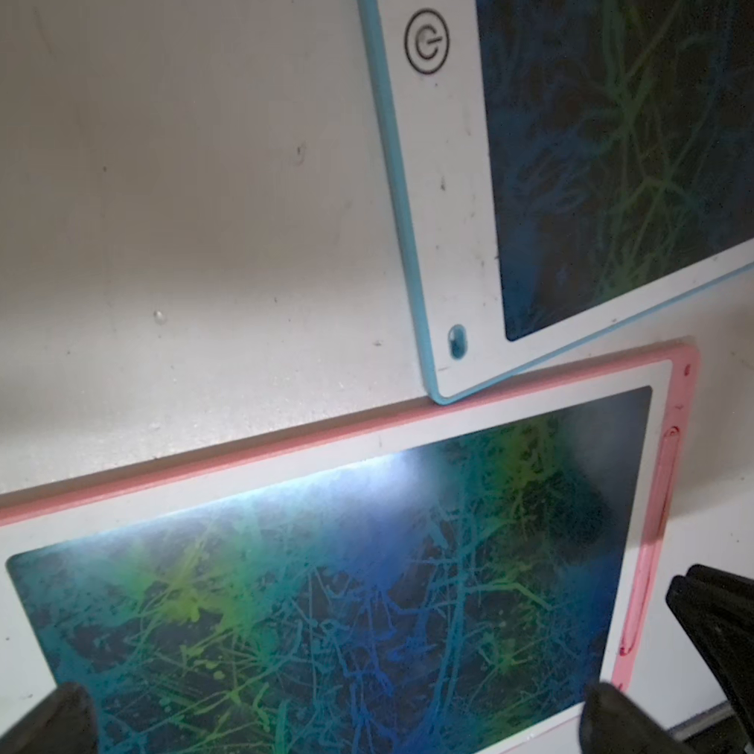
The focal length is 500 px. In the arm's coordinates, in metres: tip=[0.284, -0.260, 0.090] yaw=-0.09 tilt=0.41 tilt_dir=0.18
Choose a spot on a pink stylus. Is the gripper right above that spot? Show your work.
Pink stylus: pixel (650, 555)
Going straight down, the gripper lands at: (247, 514)
Gap right in the picture: about 0.197 m
Gap up in the picture: about -0.064 m
Picture right, in the arm's axes = (cos(yaw), sin(yaw)) = (cos(-0.09), sin(-0.09)) = (0.996, -0.090)
Picture up, in the arm's axes = (-sin(yaw), cos(yaw)) = (0.090, 0.996)
Move = gap right * picture right + gap up * picture up = 0.197 * (0.996, -0.090) + (-0.064) * (0.090, 0.996) = (0.190, -0.081) m
New position = tip + move = (0.284, -0.260) + (0.190, -0.081) = (0.474, -0.341) m
Distance to move = sqrt(0.190^2 + (-0.081)^2) = 0.207 m
Lined up (within 0.02 m)? 0.207 >= 0.02, so no
